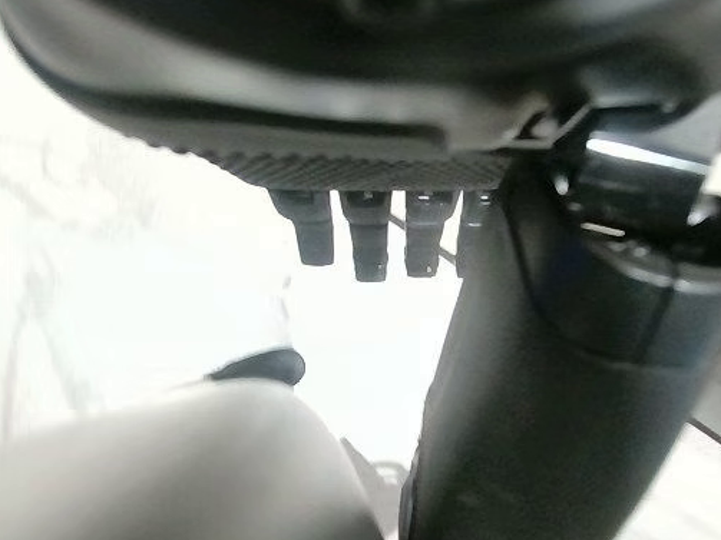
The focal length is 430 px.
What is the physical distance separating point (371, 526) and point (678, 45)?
4.31 inches

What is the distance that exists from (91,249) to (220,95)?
25.71 inches

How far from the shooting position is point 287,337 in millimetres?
589

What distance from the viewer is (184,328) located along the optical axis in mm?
588

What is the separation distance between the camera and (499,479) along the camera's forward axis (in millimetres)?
59

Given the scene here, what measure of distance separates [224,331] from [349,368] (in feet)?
0.555

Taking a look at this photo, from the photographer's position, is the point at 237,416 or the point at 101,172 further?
the point at 101,172

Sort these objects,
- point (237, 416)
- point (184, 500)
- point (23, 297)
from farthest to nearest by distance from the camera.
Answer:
point (23, 297) → point (237, 416) → point (184, 500)

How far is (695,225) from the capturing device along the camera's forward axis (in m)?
0.049

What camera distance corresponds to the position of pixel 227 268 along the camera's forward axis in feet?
2.041

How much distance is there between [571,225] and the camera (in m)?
0.047

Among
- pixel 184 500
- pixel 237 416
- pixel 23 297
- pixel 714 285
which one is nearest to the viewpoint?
pixel 714 285

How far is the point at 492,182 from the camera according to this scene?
0.224 ft

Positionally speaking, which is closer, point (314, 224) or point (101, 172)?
point (314, 224)

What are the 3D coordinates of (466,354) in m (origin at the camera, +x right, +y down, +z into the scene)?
(0.015, 0.012, 0.059)

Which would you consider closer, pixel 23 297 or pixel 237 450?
pixel 237 450

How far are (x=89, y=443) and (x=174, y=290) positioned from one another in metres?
0.457

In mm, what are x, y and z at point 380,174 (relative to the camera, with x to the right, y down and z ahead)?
(3, -15, 72)

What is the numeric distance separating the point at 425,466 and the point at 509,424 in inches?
0.85

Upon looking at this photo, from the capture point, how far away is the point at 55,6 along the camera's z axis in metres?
0.049

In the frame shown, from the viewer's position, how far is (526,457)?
0.056 meters

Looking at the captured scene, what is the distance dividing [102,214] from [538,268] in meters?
0.691

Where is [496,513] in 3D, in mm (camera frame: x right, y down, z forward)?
(21, 38, 63)
